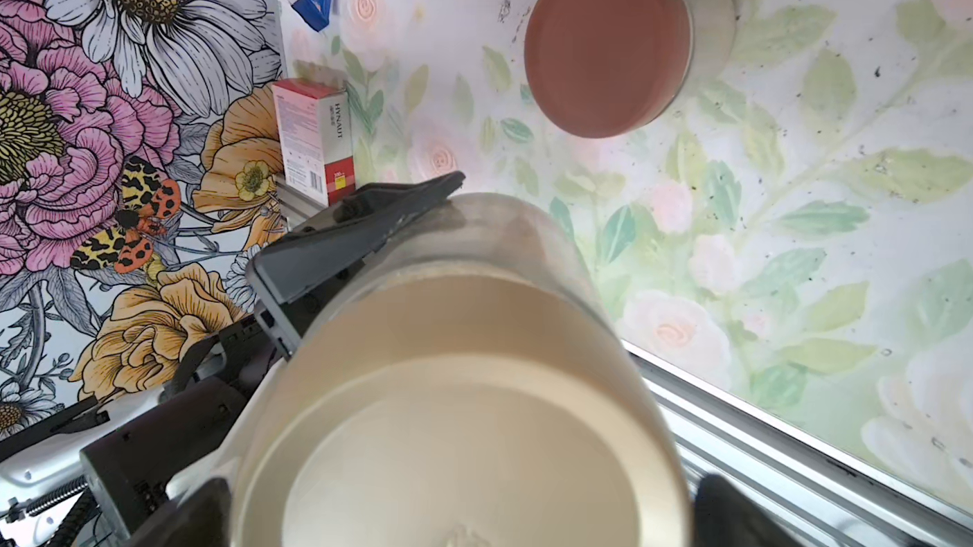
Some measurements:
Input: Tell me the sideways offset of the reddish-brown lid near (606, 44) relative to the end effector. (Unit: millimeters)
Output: right by 67mm
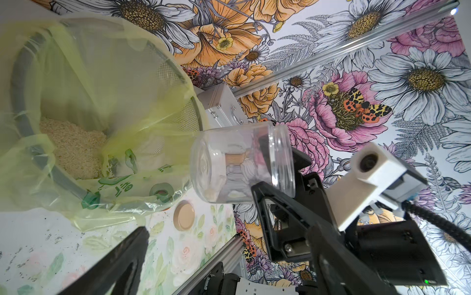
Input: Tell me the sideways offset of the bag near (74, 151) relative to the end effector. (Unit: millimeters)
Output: left by 306mm
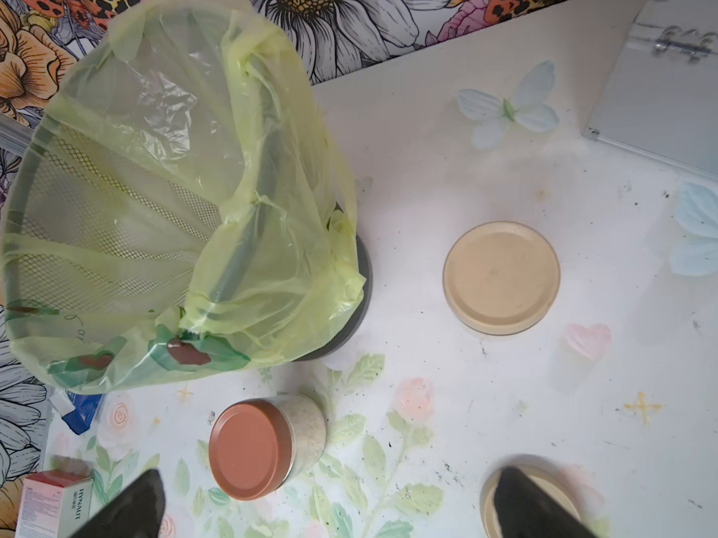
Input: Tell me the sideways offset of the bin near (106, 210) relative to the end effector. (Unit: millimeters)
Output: left by 213mm
